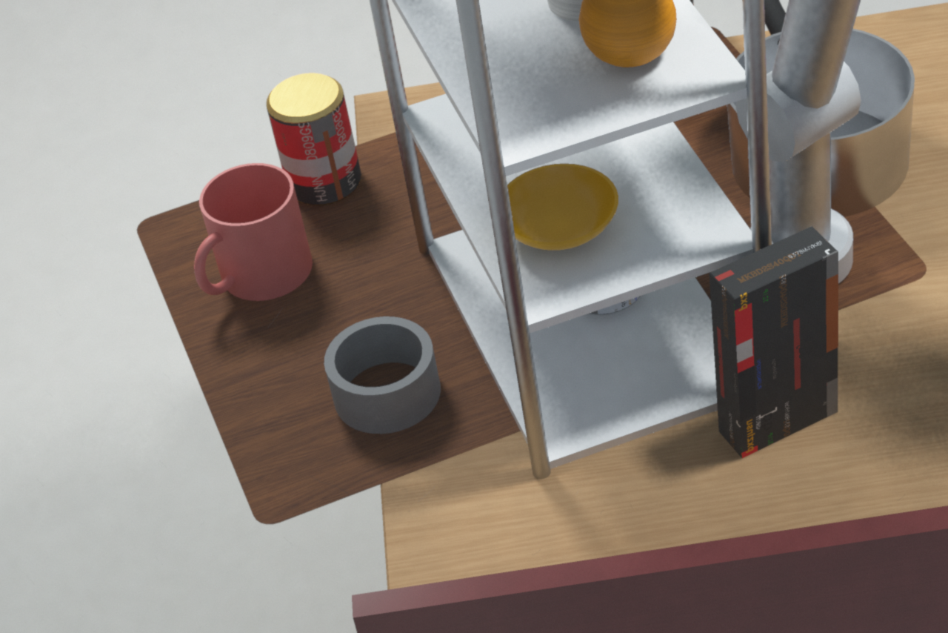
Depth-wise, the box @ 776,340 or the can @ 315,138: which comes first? the box
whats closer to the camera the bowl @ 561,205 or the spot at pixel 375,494 the bowl @ 561,205
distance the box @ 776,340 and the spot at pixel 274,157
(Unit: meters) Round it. 1.5 m
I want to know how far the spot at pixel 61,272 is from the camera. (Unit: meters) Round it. 2.8 m
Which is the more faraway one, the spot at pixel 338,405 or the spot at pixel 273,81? the spot at pixel 273,81
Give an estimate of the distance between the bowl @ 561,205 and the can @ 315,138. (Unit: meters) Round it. 0.3 m
